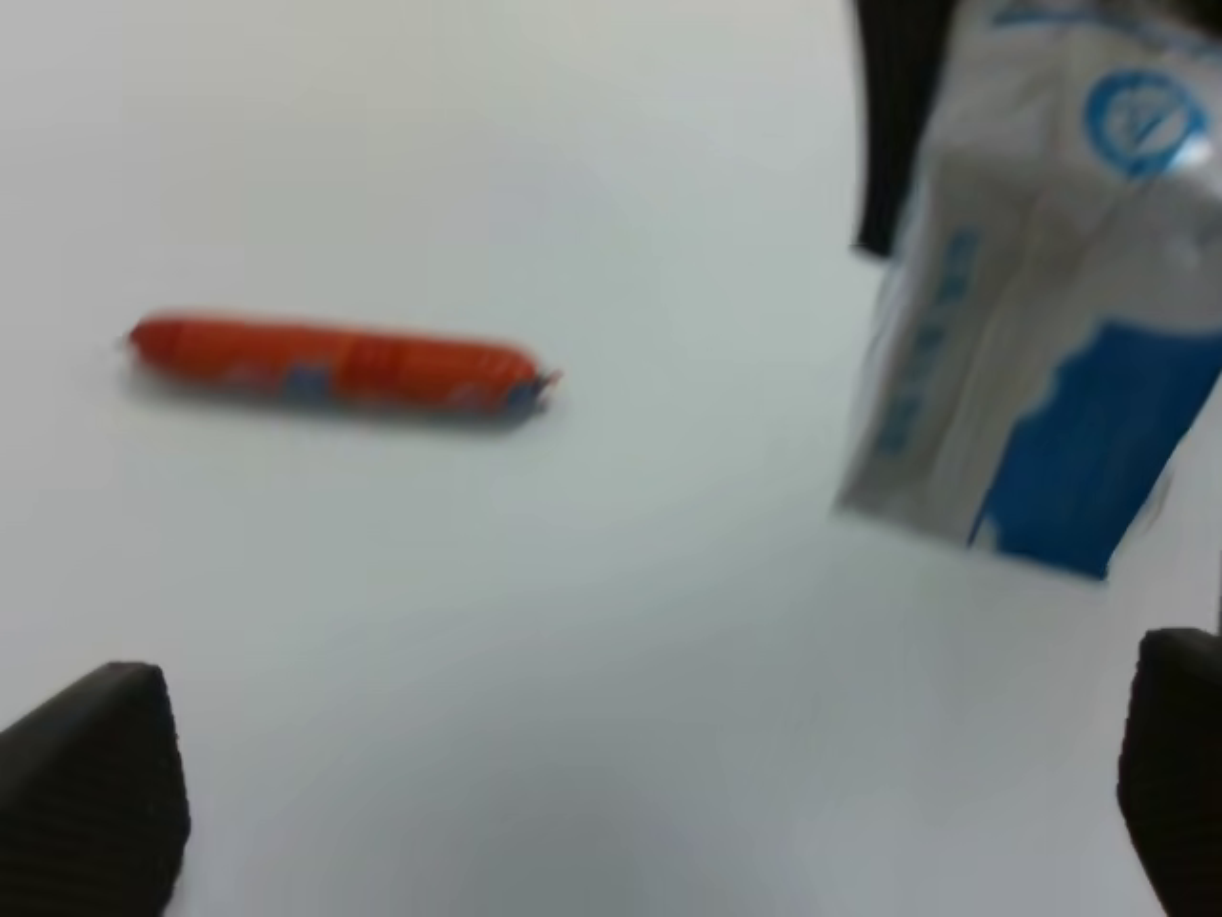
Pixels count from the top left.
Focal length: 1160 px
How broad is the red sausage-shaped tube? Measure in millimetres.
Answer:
29 millimetres
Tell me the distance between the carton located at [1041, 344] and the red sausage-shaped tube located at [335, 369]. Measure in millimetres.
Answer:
331 millimetres
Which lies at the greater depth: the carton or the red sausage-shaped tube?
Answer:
the red sausage-shaped tube
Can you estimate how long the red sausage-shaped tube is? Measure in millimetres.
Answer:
166 millimetres
